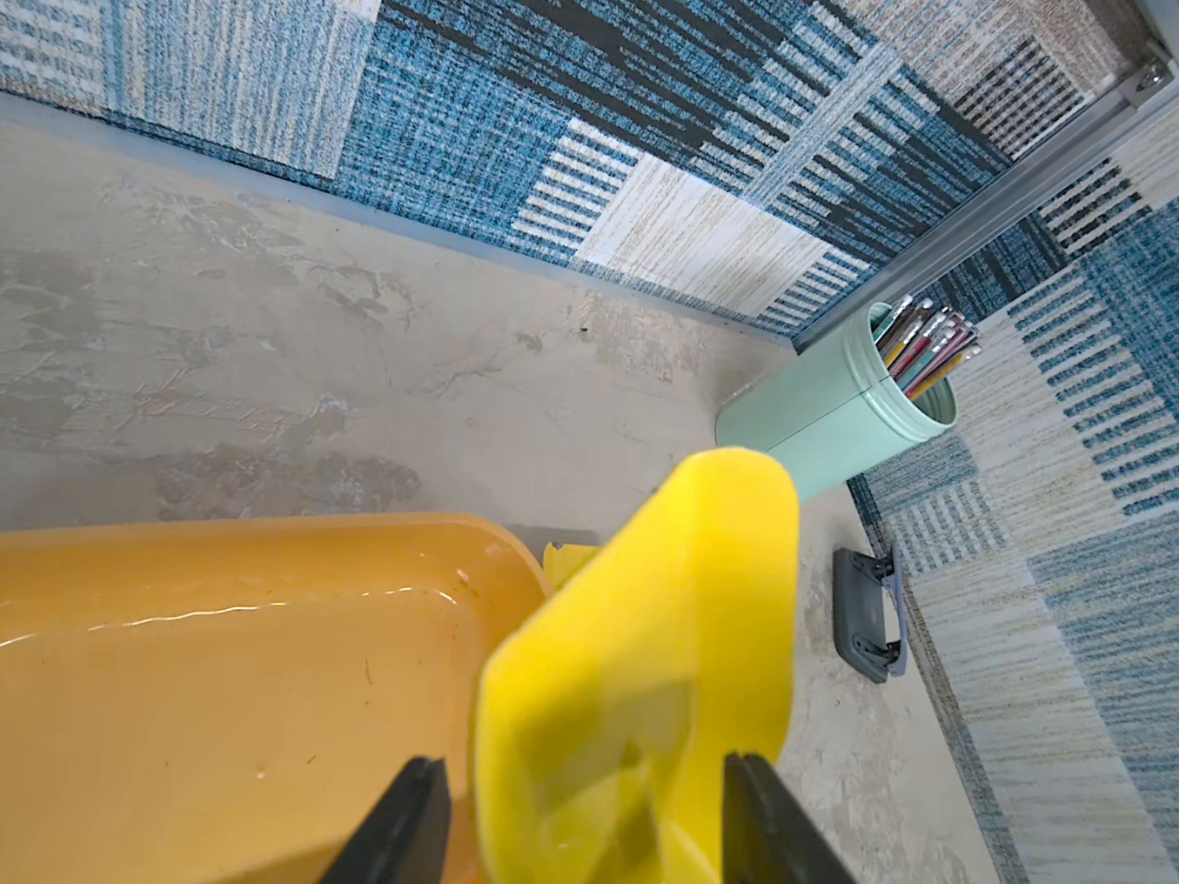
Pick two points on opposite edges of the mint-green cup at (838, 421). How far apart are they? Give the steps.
Actual span ≈ 9.7 cm
Edges: (795, 360), (871, 467)
Apparent span = √((871 - 795)² + (467 - 360)²) = 131 px
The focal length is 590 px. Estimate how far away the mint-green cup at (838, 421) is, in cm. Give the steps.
Depth = focal length · actual span / apparent span = 590 · 9.7 / 131 = 43.7 cm
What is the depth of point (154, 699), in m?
0.237
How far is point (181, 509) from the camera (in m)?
0.272
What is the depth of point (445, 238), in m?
0.462
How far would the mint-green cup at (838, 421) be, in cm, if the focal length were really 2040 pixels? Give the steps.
Depth = focal length · actual span / apparent span = 2040 · 9.7 / 131 = 151.1 cm
